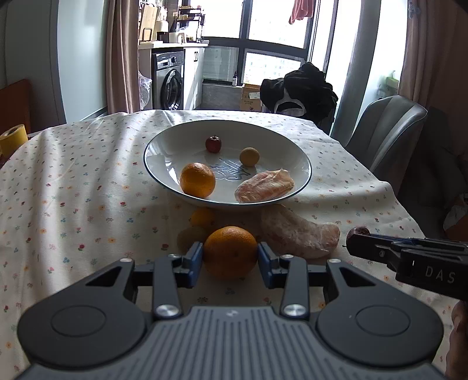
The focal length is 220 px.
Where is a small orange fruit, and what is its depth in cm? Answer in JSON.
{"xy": [197, 180], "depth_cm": 21.8}
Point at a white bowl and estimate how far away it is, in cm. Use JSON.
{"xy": [179, 145], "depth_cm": 30.1}
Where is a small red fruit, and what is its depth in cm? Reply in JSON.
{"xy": [213, 143], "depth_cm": 31.4}
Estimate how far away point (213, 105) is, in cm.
271.8
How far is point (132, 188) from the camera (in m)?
0.249
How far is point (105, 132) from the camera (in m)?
0.371
